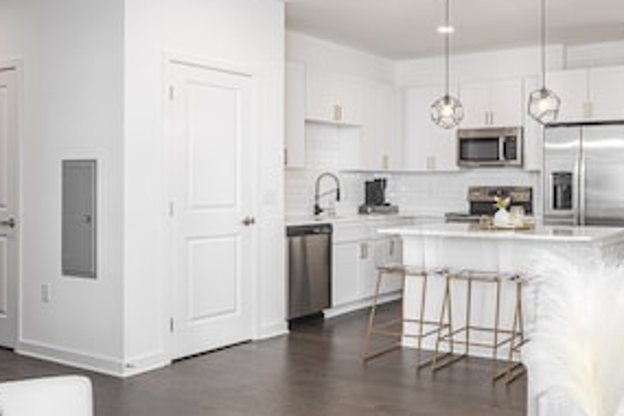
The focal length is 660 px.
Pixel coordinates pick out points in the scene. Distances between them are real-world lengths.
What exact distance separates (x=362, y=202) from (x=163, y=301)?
329cm

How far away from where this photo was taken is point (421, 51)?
283 inches

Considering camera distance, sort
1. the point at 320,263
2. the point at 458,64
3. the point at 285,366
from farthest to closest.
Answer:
the point at 458,64, the point at 320,263, the point at 285,366

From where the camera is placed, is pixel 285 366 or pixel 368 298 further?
pixel 368 298

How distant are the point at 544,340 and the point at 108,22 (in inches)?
164

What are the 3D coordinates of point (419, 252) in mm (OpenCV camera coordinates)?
(839, 340, 4987)

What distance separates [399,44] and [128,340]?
4.04m

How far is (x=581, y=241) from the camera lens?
13.5ft

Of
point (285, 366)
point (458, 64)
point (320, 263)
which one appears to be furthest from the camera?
point (458, 64)

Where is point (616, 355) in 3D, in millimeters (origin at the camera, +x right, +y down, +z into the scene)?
(482, 236, 985)

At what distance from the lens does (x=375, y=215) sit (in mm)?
6892

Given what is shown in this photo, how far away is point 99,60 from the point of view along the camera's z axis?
4631mm

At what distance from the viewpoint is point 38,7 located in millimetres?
5046

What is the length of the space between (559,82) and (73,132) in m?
4.31

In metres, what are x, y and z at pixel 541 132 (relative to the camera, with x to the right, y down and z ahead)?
(2.36, -0.77, 6.39)

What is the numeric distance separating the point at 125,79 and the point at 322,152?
2.89m

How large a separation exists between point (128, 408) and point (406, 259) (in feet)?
7.05

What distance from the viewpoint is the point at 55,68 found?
16.1 ft

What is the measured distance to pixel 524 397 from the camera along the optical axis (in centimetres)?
362

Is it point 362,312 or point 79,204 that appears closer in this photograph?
point 79,204

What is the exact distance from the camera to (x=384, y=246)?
687 centimetres

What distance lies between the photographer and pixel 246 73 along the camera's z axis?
5.23m

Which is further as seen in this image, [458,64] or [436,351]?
[458,64]
